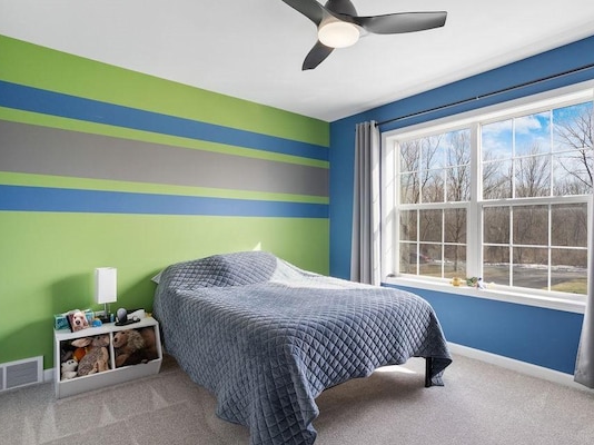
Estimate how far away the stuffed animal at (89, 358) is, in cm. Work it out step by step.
Opposite edges: (90, 336), (90, 374)
Real span ≈ 26.9 cm
Span in the image = 374 − 336 = 38 px
Focal length ≈ 360 px
Distance from the camera = focal length × real span / span in the image = 360 × 26.9 / 38 = 254.8 cm
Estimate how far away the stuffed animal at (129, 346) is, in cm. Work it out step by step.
Opposite edges: (123, 330), (123, 365)
Real span ≈ 26.5 cm
Span in the image = 365 − 330 = 35 px
Distance from the camera = focal length × real span / span in the image = 360 × 26.5 / 35 = 272.6 cm
